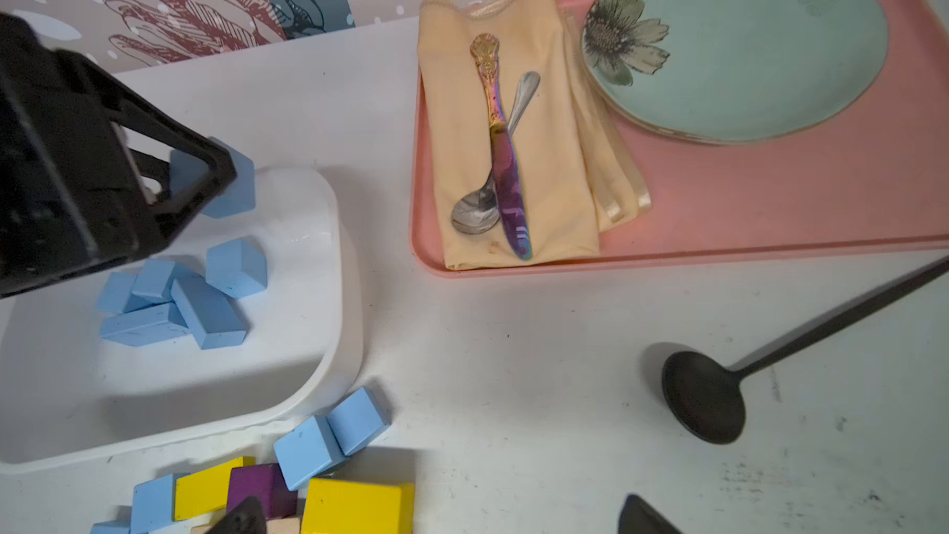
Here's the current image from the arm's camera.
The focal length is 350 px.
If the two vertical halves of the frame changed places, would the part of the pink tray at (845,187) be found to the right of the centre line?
no
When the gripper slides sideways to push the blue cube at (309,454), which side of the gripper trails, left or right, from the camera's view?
right
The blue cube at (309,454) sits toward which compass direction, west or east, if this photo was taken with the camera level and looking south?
east
